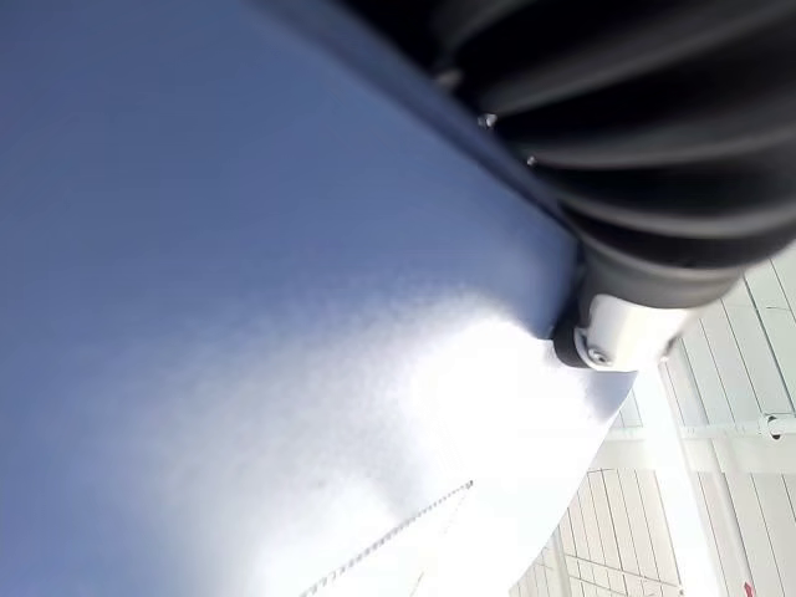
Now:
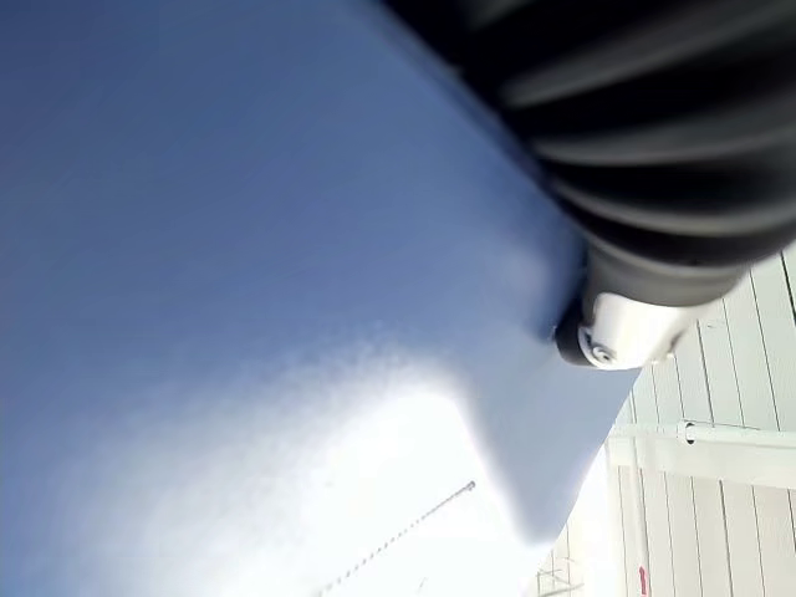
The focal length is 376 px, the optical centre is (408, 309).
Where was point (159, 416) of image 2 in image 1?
out of view
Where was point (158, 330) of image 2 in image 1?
out of view
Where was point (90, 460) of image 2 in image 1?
out of view
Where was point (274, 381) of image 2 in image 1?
out of view
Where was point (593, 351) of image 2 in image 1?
on the gripper
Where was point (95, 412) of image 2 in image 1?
out of view
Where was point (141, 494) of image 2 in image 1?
out of view
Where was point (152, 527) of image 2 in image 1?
out of view
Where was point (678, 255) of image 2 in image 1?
on the gripper
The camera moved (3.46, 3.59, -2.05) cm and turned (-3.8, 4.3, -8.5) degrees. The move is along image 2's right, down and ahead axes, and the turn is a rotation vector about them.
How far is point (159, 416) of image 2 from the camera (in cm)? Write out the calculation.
In image 1: out of view, so can't triangulate
Depth by eye: about 7.6 cm
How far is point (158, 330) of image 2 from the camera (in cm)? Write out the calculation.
In image 1: out of view, so can't triangulate
Depth by eye: about 7.0 cm
